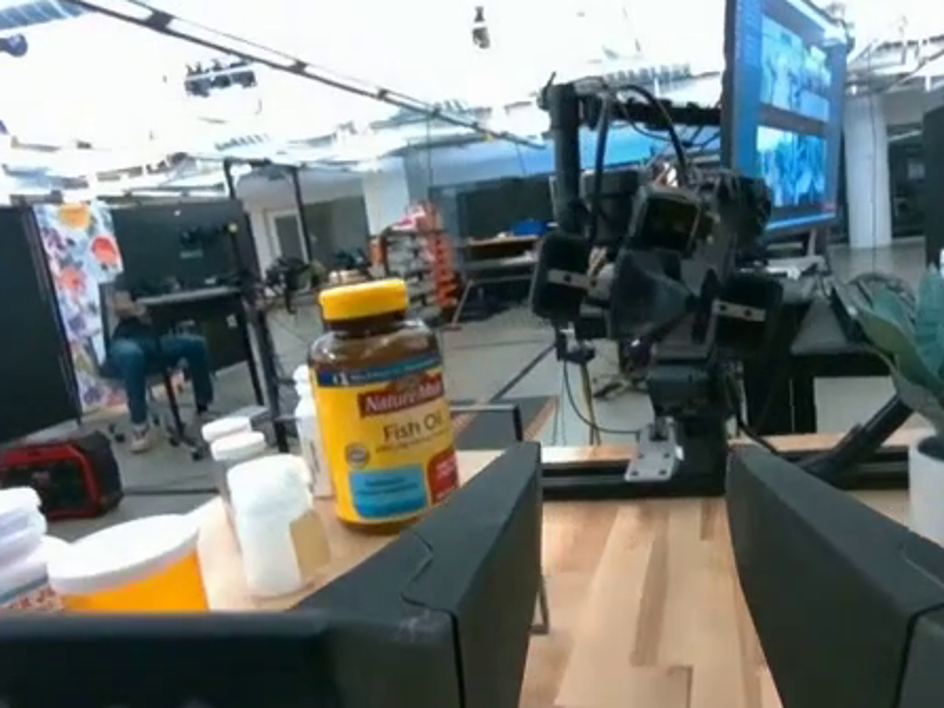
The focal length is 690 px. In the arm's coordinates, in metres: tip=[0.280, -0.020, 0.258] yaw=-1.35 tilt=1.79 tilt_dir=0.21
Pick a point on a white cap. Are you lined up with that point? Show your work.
White cap: pixel (129, 550)
Where the gripper would land, going straight down: below the image
Gap right in the image ~ -0.167 m
Gap up in the image ~ 0.117 m
Image right, in the arm's axes = (cos(yaw), sin(yaw)) = (cos(-1.35), sin(-1.35)) = (0.219, -0.976)
Image up, in the arm's axes = (-sin(yaw), cos(yaw)) = (0.976, 0.219)
Move = gap right * image right + gap up * image up = -0.167 * (0.219, -0.976) + 0.117 * (0.976, 0.219) = (0.078, 0.189) m
Goal = tip + move = (0.280, -0.020) + (0.078, 0.189) = (0.358, 0.169) m
Distance to move = sqrt(0.078**2 + 0.189**2) = 0.204 m
Lined up (within 0.02 m)? 0.204 >= 0.02, so no
